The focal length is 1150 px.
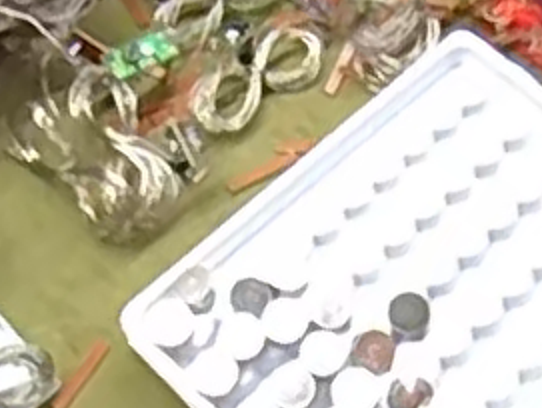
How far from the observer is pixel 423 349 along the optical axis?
0.961 feet

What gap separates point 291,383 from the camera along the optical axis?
11.29 inches

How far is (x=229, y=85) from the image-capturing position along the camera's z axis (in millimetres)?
350

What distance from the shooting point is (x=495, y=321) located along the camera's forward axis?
29.6cm

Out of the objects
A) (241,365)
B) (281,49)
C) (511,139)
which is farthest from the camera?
(281,49)

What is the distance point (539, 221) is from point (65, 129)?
137mm

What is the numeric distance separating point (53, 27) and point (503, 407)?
0.17 meters

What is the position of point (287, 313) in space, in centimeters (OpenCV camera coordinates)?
(0.4, 2.8, 29.6)

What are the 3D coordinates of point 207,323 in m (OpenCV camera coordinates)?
(-0.017, 0.031, 0.301)

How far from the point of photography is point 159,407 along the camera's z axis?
1.012 feet

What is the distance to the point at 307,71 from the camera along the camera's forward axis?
1.136ft

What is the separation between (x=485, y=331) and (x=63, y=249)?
0.12 metres

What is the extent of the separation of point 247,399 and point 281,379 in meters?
0.01

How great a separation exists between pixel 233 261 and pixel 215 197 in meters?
0.03

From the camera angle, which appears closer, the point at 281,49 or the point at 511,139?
the point at 511,139

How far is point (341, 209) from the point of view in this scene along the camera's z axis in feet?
1.03

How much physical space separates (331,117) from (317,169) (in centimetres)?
2.8

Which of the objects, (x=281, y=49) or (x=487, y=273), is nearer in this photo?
(x=487, y=273)

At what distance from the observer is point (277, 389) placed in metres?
0.29

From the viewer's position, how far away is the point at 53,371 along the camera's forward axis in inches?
12.18

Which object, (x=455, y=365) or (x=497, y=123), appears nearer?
(x=455, y=365)

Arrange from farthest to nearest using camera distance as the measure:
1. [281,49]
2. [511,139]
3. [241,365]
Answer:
[281,49]
[511,139]
[241,365]

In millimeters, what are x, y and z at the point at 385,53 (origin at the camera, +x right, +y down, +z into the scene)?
(34, -45, 341)
